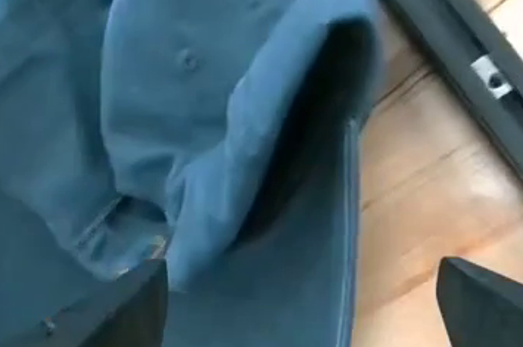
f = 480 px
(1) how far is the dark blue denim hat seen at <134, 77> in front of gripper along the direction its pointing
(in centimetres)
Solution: 9.5 cm from the fingertips.
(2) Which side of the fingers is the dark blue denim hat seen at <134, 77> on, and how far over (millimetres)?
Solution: Just about 62 mm left.
